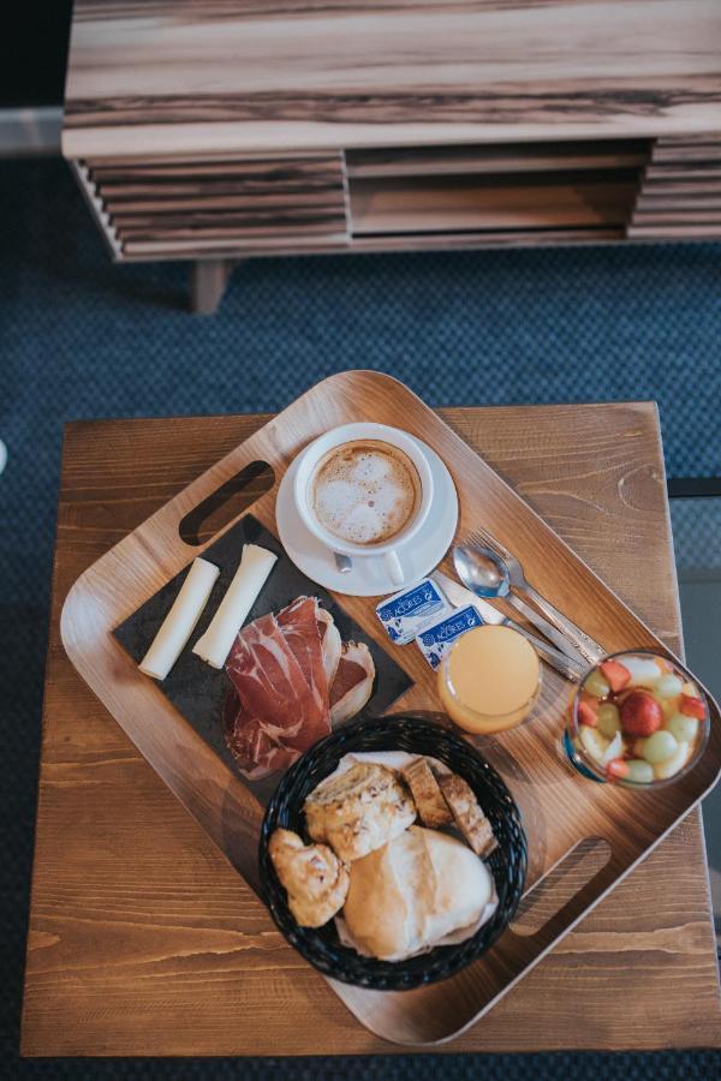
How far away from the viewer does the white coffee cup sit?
4 feet
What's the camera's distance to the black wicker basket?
4 feet
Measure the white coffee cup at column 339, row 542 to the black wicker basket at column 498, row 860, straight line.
1 foot
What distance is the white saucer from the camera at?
4 feet
